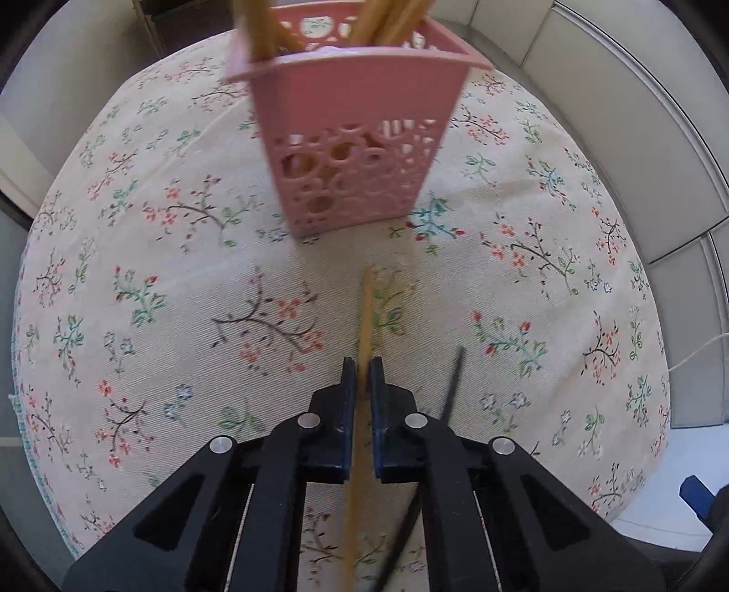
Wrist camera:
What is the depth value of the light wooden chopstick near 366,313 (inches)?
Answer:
approximately 5.3 in
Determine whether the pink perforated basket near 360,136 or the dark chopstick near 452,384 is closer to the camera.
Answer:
the pink perforated basket
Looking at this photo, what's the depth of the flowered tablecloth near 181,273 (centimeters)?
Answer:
approximately 13.1 cm
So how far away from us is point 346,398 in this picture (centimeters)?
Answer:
approximately 9.5 cm
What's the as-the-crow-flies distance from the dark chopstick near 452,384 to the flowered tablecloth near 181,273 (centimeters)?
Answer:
approximately 15.4 cm
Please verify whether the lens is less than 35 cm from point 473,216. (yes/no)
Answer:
yes
